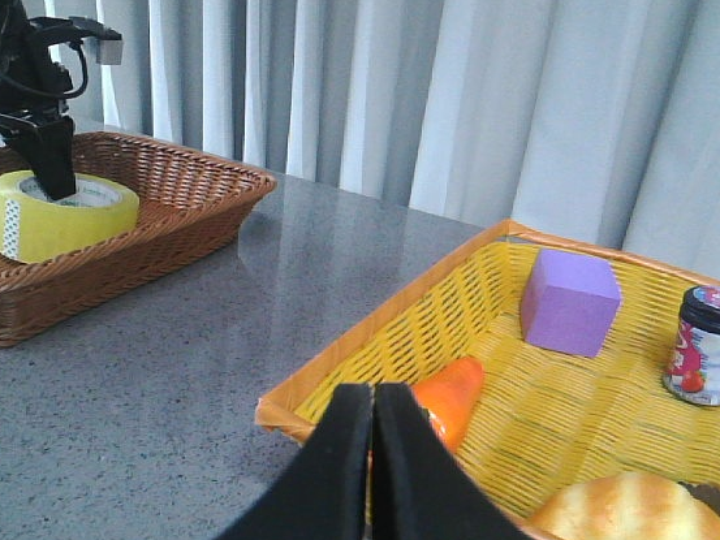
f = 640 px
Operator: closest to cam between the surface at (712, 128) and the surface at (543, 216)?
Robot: the surface at (712, 128)
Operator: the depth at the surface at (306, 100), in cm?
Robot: 83.1 cm
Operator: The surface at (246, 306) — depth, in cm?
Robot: 53.6 cm
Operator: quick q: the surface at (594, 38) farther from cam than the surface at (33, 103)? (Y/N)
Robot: Y
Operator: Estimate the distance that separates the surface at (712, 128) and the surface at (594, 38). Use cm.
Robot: 15.1 cm
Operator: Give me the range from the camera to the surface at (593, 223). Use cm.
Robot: 72.9 cm
